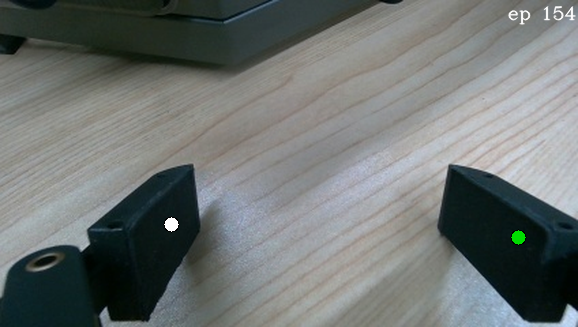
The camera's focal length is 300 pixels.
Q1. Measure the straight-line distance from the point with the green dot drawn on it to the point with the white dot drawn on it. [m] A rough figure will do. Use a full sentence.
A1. The distance from the point with the green dot drawn on it to the point with the white dot drawn on it is 0.08 m.

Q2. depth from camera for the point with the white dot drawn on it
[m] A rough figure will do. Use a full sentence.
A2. The point with the white dot drawn on it has a depth from the camera of 0.08 m.

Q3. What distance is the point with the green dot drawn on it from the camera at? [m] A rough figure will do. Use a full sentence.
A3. The point with the green dot drawn on it sits 0.07 m from the camera.

